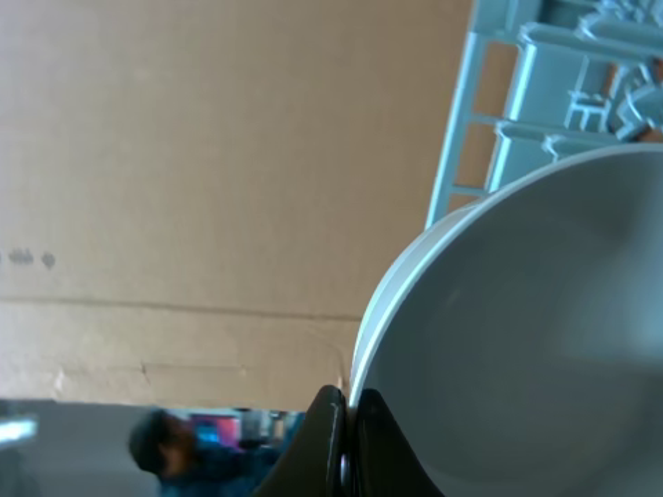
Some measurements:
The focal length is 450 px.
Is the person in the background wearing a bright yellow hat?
No, the person's headwear is dark, not bright yellow.
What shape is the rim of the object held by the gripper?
The rim is curved and looks round.
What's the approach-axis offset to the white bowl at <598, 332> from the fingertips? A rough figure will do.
0.04 meters
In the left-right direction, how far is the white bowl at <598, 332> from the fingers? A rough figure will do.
0.08 meters to the right
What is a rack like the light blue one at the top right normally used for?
A rack like that is normally used for holding dishes while they drain and dry.
